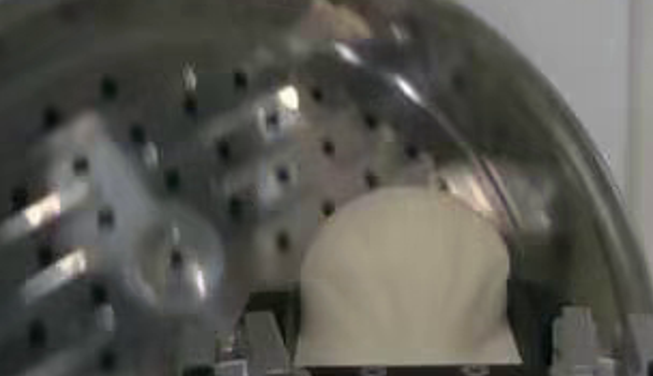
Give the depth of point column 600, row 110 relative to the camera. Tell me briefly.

The camera sees point column 600, row 110 at a depth of 54.0 centimetres.

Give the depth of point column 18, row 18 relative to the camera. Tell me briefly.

The camera sees point column 18, row 18 at a depth of 22.2 centimetres.

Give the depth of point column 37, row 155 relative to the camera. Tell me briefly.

The camera sees point column 37, row 155 at a depth of 28.0 centimetres.

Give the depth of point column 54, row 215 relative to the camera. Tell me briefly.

The camera sees point column 54, row 215 at a depth of 27.9 centimetres.

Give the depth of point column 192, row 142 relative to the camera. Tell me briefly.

The camera sees point column 192, row 142 at a depth of 29.8 centimetres.

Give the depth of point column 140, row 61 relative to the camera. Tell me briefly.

The camera sees point column 140, row 61 at a depth of 29.4 centimetres.

